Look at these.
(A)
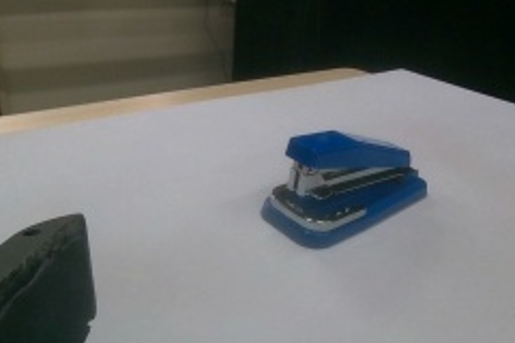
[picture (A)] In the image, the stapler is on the right.
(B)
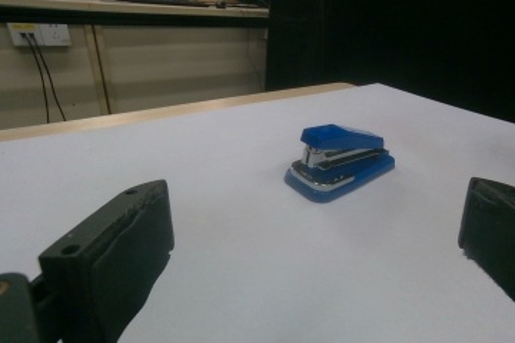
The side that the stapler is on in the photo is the right.
